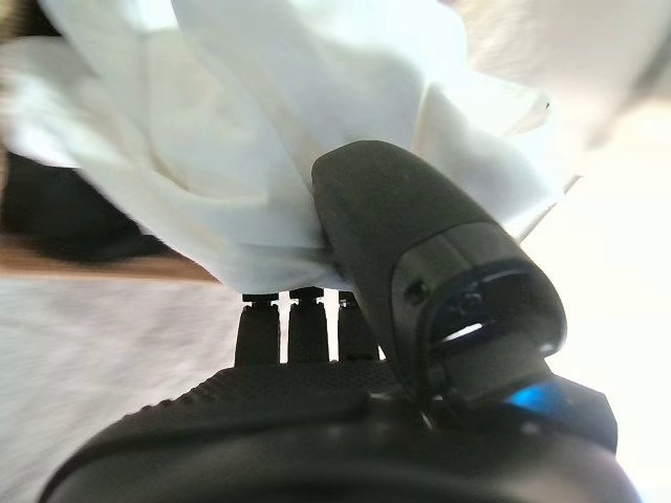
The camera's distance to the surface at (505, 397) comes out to 1.9 inches.
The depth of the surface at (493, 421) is 1.9 inches.
